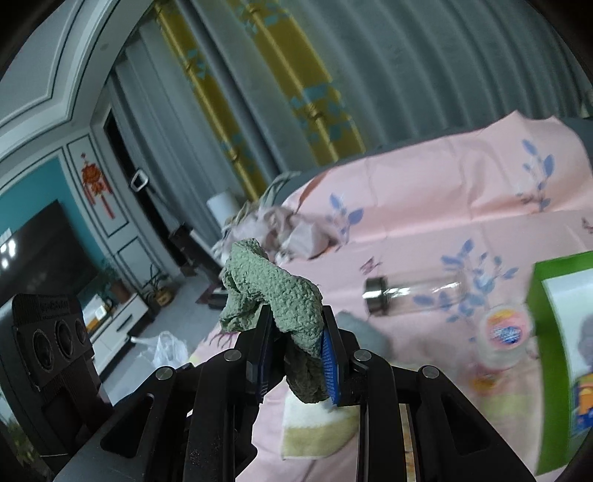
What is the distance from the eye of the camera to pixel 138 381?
1.135 metres

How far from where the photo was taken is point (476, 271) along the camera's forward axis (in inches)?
12.29

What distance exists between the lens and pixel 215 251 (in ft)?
2.803

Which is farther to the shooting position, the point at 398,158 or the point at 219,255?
the point at 219,255

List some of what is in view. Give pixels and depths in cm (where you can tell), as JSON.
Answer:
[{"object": "small pink-lidded tub", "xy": [504, 334]}, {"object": "green box", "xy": [556, 297]}, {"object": "clear bottle", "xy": [411, 293]}, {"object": "white-and-yellow towel", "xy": [315, 430], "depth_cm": 22.4}]

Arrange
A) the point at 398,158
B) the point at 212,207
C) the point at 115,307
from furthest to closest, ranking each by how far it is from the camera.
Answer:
the point at 115,307
the point at 212,207
the point at 398,158

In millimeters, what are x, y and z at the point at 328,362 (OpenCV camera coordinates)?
(14, 44, 85)

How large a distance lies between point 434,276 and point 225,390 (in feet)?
1.347

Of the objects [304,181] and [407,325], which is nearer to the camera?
[407,325]

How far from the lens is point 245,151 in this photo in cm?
111.2

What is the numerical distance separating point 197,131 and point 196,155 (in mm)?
164

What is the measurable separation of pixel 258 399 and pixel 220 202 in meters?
1.209

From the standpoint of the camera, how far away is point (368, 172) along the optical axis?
57.0 centimetres

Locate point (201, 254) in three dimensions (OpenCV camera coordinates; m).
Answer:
(-0.579, 0.008, 1.344)

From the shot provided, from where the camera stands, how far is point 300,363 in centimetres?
10.3

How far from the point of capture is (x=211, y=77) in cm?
91.4

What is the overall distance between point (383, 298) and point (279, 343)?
10.63 inches

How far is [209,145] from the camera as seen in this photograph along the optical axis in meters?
1.202
